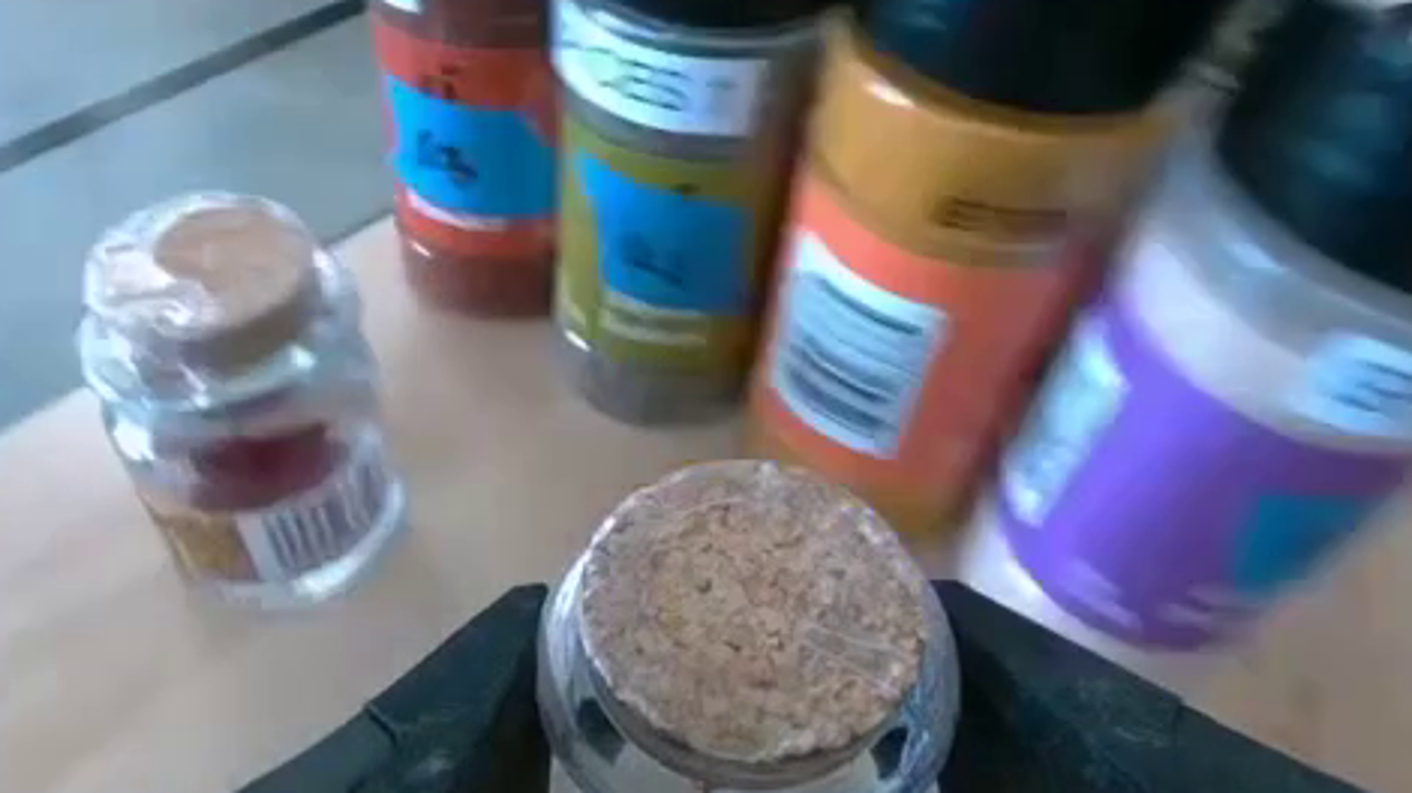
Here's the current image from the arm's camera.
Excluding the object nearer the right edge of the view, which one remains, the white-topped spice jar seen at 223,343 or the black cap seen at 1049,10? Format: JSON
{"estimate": "the white-topped spice jar"}
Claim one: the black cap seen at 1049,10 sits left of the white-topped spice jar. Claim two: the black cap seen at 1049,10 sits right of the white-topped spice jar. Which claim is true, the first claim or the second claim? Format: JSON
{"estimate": "the second claim"}
